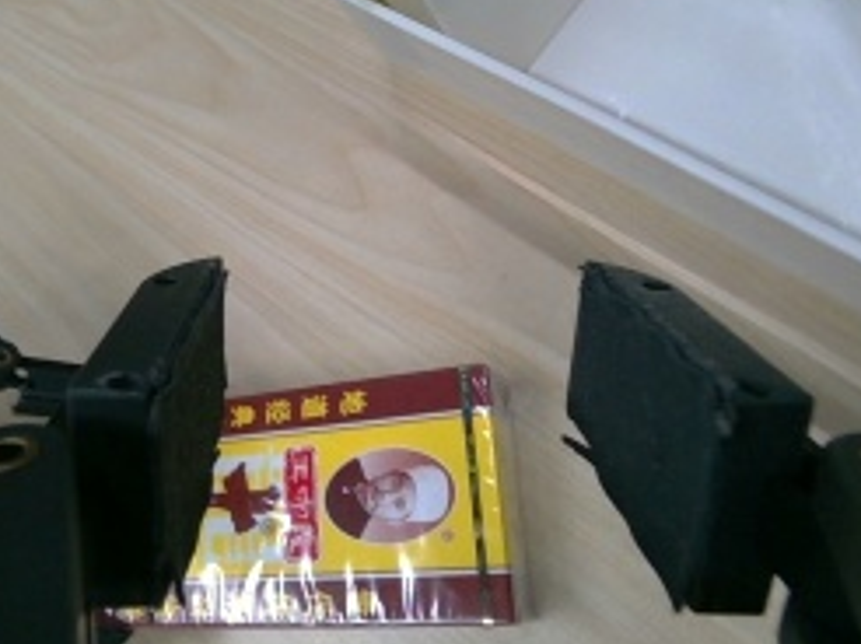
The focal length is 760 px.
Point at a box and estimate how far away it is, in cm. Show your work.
Location: (358, 523)
Edge pixels: (315, 386), (315, 624)
Apparent size = 624 - 386 = 238 px
True size ≈ 5.7 cm
Depth = focal length · true size / apparent size = 760 · 5.7 / 238 = 18.2 cm
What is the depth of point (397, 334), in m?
0.22
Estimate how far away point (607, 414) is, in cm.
9.0
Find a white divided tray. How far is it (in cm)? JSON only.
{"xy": [694, 71], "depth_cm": 21.0}
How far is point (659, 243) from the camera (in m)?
0.20
